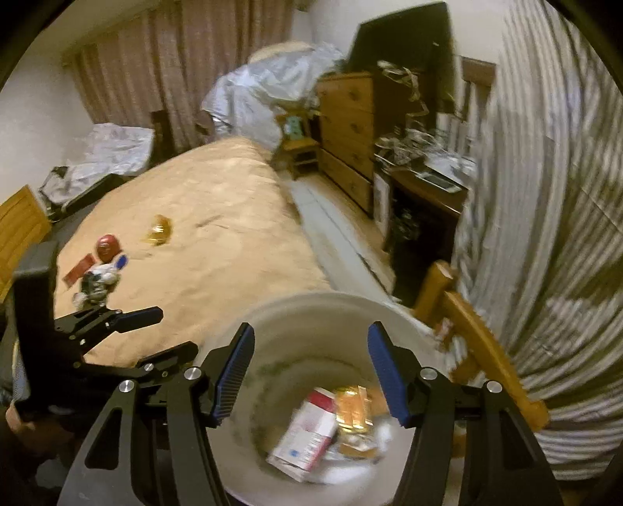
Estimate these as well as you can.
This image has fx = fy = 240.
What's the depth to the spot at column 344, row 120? Approximately 50 inches
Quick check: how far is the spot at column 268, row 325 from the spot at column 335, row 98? Approximately 59 inches
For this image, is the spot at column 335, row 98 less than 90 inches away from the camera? Yes
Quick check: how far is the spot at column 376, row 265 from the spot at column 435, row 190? Approximately 20 inches
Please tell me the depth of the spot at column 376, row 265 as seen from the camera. Approximately 45 inches
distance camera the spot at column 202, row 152 Approximately 45 inches
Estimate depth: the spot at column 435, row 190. Approximately 28 inches
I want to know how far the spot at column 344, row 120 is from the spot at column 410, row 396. Approximately 60 inches
